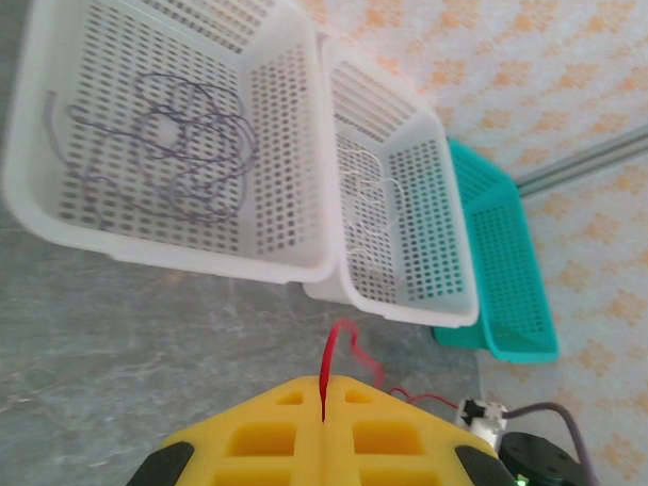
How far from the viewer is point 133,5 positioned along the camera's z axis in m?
0.443

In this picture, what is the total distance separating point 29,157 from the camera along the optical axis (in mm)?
241

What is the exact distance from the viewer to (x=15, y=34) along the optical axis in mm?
359

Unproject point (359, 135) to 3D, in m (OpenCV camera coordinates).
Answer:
(0.056, -0.169, 0.664)

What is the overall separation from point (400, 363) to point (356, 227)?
0.655ft

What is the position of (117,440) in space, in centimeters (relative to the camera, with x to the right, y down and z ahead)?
(-16.0, 15.3, 31.9)

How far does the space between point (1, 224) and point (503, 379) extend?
787 millimetres

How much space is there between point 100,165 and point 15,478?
0.802 feet

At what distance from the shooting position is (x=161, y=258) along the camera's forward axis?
0.913ft

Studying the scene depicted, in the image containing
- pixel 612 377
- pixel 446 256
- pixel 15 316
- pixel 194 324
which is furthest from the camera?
pixel 612 377

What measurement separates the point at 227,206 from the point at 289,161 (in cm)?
8.3

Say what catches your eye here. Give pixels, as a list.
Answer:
- red cable [326, 365]

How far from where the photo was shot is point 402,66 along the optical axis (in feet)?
1.964

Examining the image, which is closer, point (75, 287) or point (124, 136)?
point (75, 287)

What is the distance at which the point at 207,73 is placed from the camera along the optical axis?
49.2 cm

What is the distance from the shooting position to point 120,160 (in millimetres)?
384

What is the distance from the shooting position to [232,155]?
0.478 m

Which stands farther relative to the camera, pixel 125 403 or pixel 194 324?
pixel 194 324
